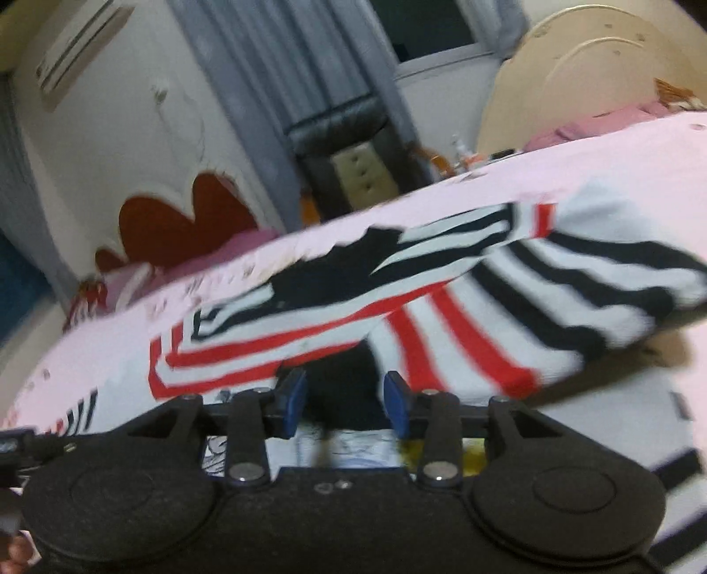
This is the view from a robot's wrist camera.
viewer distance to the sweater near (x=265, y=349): 26.2 cm
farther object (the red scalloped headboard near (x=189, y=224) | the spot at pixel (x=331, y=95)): the red scalloped headboard near (x=189, y=224)
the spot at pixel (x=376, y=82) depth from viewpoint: 117.6 cm
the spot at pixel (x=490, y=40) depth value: 105.7 cm
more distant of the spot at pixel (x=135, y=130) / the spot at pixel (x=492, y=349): the spot at pixel (x=135, y=130)
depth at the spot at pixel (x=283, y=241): 46.1 cm
